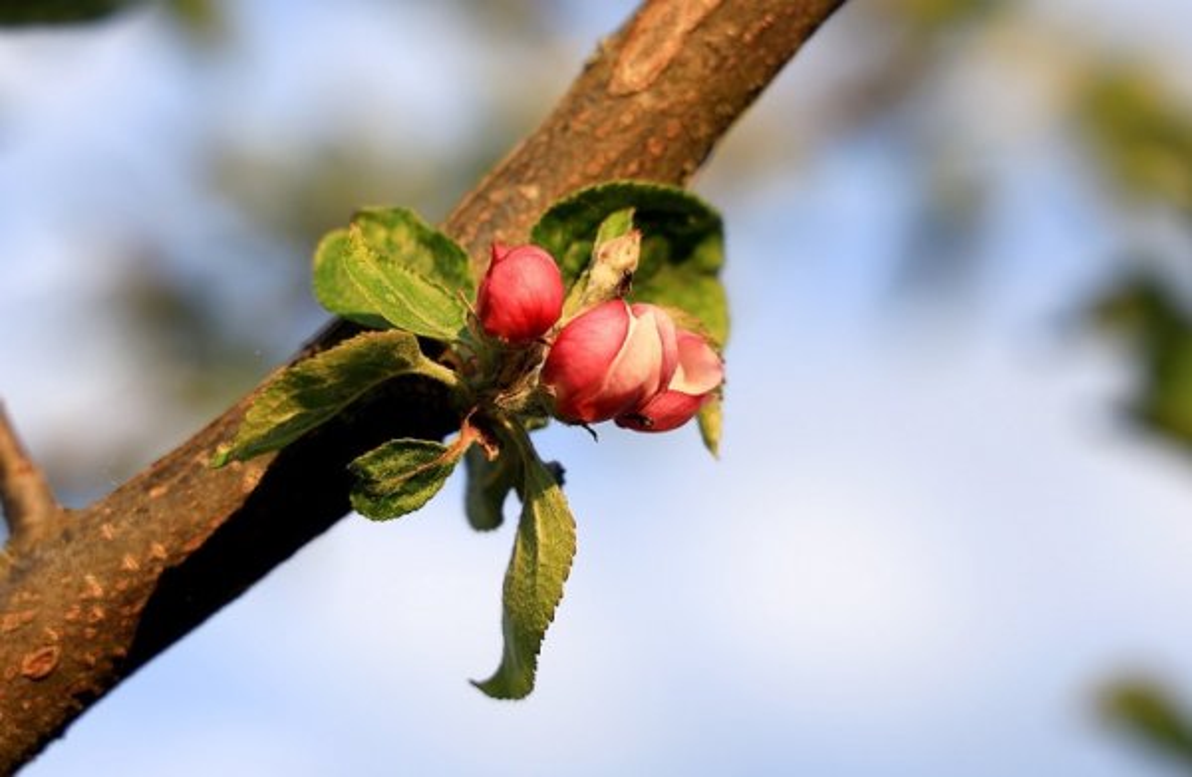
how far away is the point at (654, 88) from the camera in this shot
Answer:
13.8 in
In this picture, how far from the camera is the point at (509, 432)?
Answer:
12.5 in
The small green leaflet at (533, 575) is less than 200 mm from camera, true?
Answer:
No
